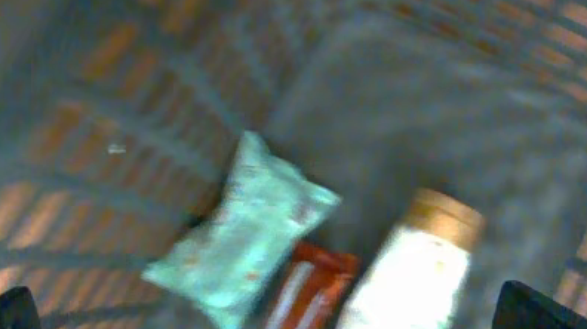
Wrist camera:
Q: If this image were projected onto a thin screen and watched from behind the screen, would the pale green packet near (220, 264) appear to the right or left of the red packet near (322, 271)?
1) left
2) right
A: 2
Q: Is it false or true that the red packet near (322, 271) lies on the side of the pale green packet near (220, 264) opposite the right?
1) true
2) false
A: 2
